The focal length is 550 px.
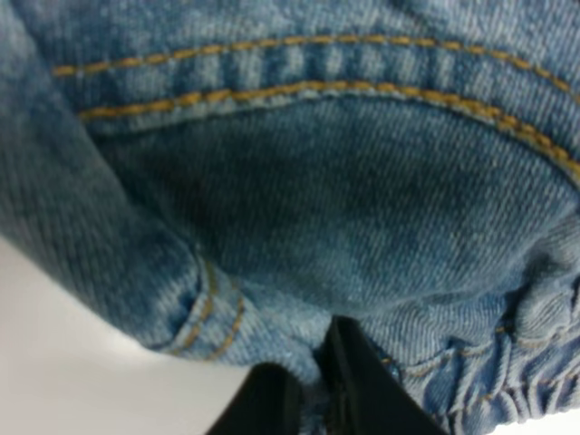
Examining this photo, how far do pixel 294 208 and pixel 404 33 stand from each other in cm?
2.9

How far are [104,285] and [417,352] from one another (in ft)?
0.219

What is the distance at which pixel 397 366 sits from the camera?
0.380 feet

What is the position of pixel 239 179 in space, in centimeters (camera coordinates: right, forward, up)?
(-0.8, 8.1, 0.6)

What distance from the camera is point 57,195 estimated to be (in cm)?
7.2

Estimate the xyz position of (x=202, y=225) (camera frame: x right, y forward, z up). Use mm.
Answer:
(-14, 84, -1)

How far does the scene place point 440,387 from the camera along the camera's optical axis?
0.126m

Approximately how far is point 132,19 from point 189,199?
1.02 inches

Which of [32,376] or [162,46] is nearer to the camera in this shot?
[162,46]

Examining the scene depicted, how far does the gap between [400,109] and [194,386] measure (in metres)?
0.076

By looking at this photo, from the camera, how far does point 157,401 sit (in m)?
0.121

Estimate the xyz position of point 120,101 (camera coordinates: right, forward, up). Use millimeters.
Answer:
(-23, 74, 16)

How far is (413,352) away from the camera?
114 millimetres

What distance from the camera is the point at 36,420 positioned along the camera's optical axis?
11.4 centimetres

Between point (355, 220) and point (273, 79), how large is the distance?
0.025m

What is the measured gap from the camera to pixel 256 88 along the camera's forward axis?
0.247ft

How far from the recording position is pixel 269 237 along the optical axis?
85 mm

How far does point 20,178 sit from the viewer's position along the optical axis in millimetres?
70

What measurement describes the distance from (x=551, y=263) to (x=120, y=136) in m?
0.076

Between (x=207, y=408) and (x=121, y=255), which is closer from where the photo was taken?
(x=121, y=255)
